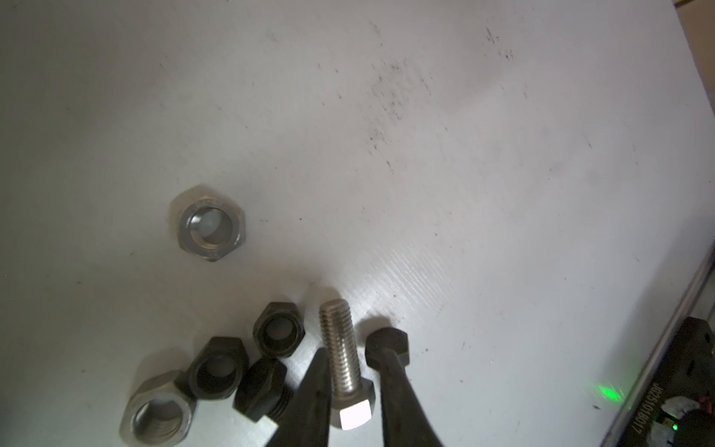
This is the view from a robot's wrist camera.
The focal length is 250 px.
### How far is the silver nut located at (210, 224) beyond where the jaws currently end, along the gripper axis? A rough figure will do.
3 centimeters along the approach axis.

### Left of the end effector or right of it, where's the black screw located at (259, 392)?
The answer is left.

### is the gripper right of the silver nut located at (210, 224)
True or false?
True

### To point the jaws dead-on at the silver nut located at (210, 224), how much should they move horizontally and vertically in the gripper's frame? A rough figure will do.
Move the gripper 6 centimeters to the left and 4 centimeters up.

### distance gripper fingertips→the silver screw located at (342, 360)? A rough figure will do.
Around 2 centimeters, I'd say.

